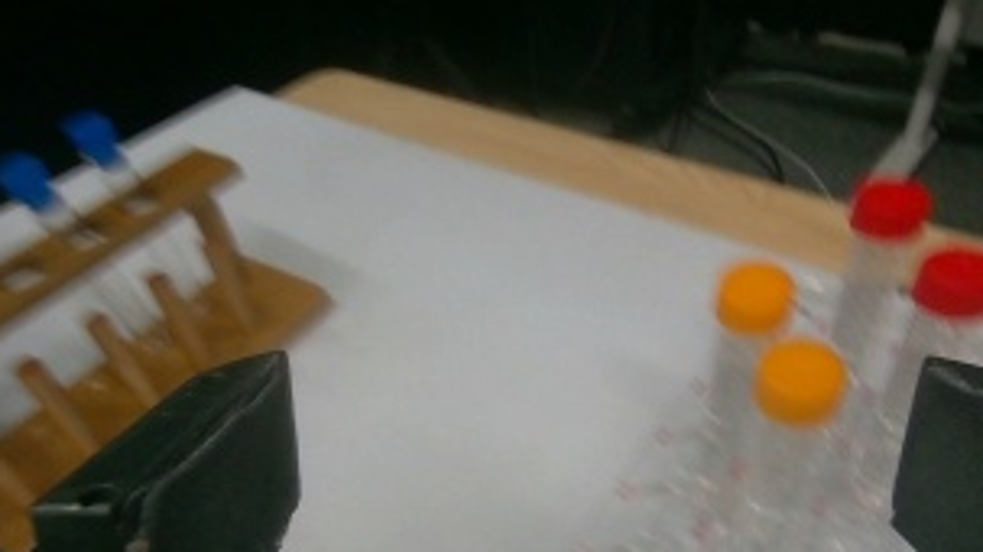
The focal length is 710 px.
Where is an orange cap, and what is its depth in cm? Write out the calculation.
Location: (799, 375)
Edge pixels: (757, 371), (842, 392)
Apparent span = sqrt((842 - 757)^2 + (392 - 371)^2) = 88 px
Physical span: about 2.0 cm
Distance from the camera = focal length * physical span / apparent span = 710 * 2.0 / 88 = 16.1 cm
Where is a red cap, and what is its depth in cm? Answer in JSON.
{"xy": [961, 274], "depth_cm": 17.9}
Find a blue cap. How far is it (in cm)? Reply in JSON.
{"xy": [17, 170], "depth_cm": 27.8}
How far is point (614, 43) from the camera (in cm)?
152.1
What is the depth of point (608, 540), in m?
0.20
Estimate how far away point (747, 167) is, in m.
1.58
